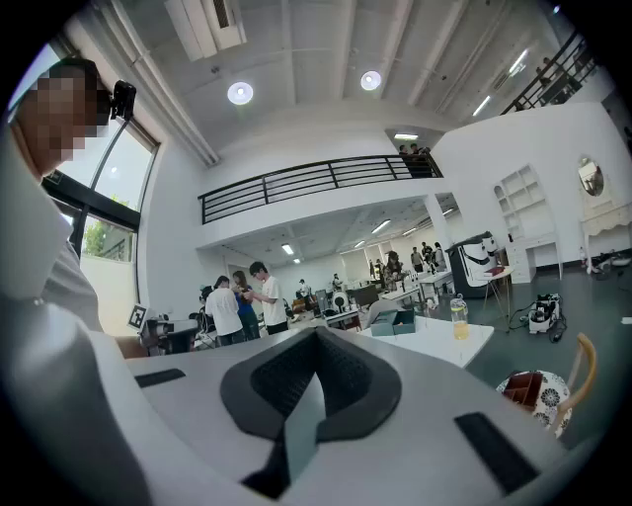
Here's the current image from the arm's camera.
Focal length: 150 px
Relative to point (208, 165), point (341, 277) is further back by 2.74 meters.
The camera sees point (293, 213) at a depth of 2.71 meters.
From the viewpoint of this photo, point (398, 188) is 2.87 meters away.
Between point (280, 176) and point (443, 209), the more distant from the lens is point (443, 209).
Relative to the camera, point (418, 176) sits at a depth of 3.26 meters.
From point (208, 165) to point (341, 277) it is 5.73 meters.
